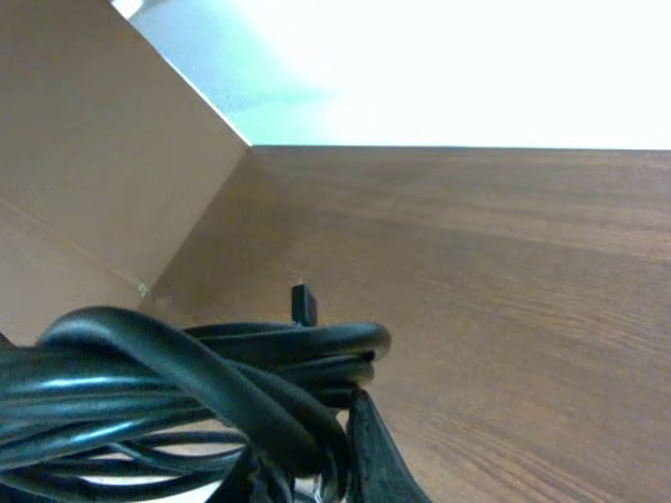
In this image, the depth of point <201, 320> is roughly 82.0 cm.
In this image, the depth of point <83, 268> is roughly 87.1 cm.
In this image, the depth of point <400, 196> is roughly 71.7 cm.
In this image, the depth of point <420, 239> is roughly 64.7 cm.
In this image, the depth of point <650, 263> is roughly 46.6 cm.
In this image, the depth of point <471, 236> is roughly 60.3 cm.
